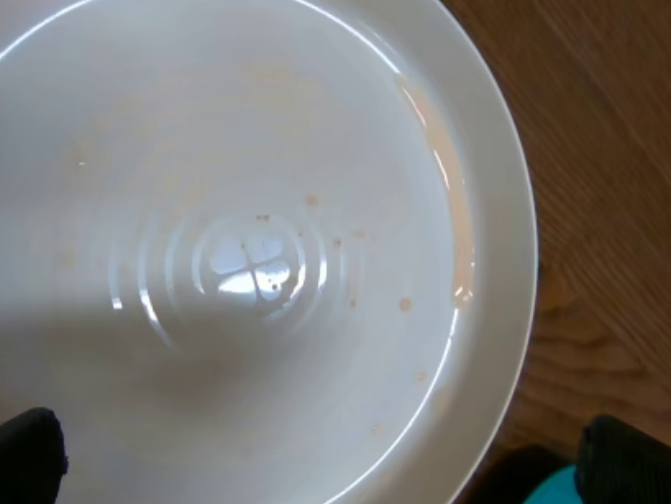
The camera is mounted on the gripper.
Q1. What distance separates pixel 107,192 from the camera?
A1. About 5.5 inches.

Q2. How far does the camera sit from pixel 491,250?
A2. About 7.2 inches.

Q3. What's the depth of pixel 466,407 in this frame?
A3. About 7.1 inches.

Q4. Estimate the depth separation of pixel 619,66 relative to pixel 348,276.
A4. About 3.4 inches.

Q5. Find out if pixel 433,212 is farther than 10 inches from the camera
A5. No.

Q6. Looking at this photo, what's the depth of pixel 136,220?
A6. About 5.7 inches.

